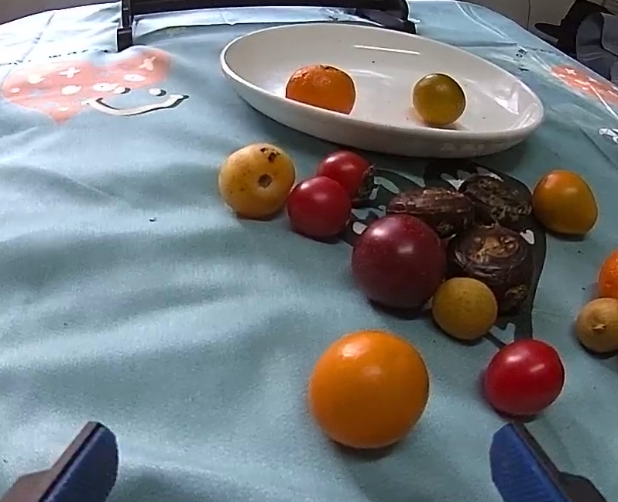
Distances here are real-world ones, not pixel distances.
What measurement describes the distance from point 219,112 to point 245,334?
0.668 ft

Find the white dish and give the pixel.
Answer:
(520, 110)

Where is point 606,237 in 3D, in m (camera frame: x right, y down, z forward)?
(0.191, -0.012, 0.263)

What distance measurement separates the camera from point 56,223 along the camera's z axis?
0.22 m

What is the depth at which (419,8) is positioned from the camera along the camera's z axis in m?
0.72

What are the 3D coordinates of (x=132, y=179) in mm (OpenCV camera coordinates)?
(-100, -42, 255)

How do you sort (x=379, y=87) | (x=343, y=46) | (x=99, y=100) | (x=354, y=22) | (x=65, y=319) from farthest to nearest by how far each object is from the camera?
1. (x=354, y=22)
2. (x=343, y=46)
3. (x=379, y=87)
4. (x=99, y=100)
5. (x=65, y=319)

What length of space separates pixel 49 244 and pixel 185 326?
8.8 centimetres

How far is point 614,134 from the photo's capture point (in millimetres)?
362

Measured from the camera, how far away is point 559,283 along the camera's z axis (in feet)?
0.75

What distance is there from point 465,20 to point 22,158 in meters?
0.67

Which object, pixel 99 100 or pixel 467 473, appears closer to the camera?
pixel 467 473

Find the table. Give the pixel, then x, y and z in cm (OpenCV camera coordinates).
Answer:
(70, 281), at (-10.8, 1.2, 19.6)

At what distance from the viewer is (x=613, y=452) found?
0.15 metres

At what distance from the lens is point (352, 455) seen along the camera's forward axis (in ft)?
0.48

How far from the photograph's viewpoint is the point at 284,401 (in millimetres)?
162

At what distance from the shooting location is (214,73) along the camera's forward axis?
1.264ft

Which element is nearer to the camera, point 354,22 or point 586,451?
point 586,451

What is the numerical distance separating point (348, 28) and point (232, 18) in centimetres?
19.3
